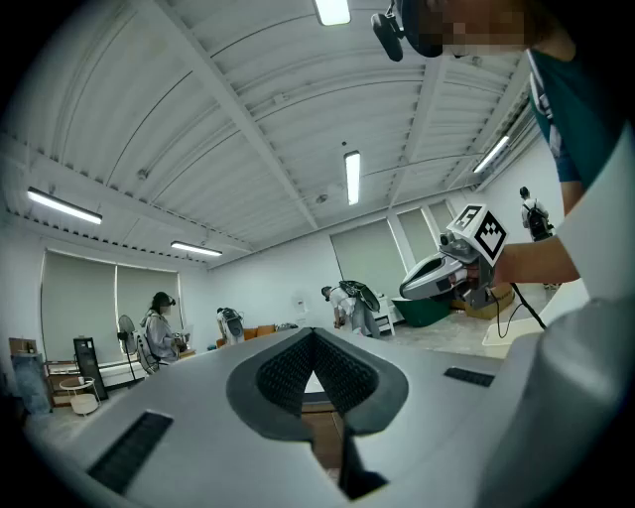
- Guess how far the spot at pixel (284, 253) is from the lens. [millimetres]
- 4092 mm
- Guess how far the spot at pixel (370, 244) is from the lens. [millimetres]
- 3749 mm
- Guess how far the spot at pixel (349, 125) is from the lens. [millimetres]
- 1430 mm
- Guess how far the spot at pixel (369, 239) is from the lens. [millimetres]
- 3775 mm
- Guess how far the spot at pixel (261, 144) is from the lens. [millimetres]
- 1257 mm
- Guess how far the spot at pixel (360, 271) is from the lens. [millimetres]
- 3659 mm
